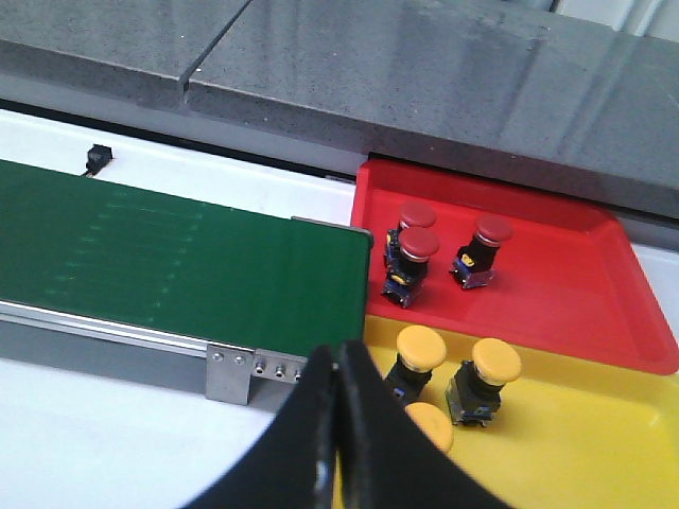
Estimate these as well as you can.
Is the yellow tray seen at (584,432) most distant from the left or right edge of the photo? left
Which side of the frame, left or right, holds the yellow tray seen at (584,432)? right
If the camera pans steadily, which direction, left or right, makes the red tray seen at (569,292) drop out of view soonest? left
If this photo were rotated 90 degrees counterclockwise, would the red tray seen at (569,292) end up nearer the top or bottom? top
